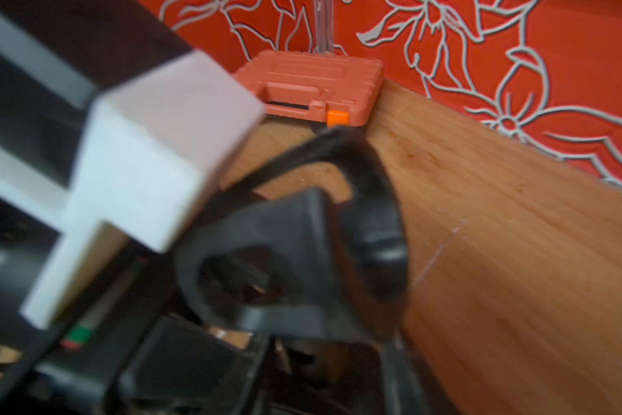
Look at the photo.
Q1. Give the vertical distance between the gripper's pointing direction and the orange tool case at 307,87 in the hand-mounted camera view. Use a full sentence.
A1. From the hand camera's perspective, the orange tool case at 307,87 is offset from the gripper centerline by 1.1 cm up.

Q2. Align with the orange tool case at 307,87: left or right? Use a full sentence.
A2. In the photo, the orange tool case at 307,87 is found to the left of the gripper.

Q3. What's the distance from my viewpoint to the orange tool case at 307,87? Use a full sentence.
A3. The orange tool case at 307,87 lies at roughly 46.2 cm from the camera.

